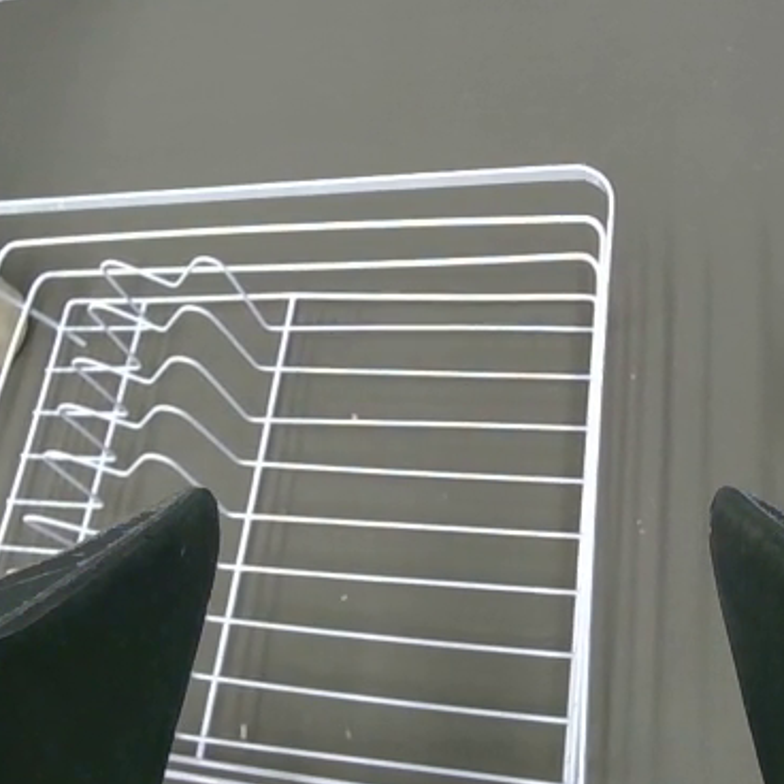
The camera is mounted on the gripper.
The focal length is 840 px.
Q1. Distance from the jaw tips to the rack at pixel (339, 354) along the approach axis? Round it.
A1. Approximately 27 centimetres

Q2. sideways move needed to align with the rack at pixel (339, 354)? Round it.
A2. 8 centimetres to the left

